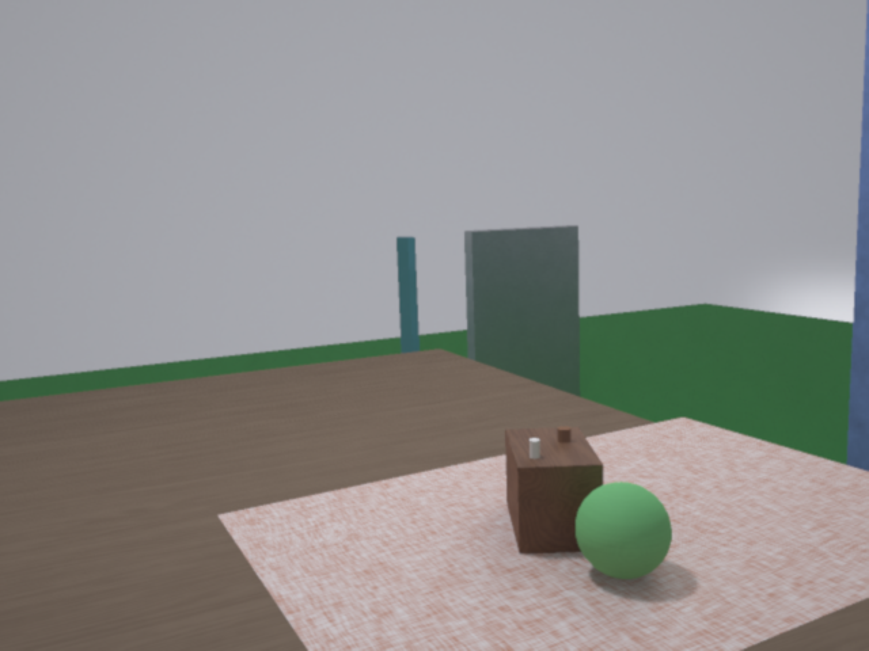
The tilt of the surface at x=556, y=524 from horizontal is 90 deg.
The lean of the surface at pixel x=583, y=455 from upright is 90 deg.
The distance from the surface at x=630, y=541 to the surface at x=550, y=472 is 0.086 metres.
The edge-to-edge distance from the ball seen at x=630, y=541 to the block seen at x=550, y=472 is 0.005 metres.
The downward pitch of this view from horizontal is 9 deg.
